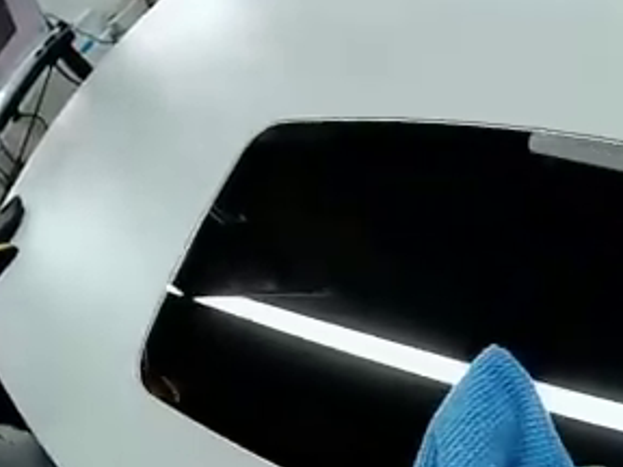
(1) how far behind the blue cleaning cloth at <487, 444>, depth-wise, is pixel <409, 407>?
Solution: 48 mm
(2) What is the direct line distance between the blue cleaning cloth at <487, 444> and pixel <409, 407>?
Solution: 49 mm
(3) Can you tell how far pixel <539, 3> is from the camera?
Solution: 233 mm
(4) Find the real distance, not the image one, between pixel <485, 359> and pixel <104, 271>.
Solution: 260 mm
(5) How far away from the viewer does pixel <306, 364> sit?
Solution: 167 mm
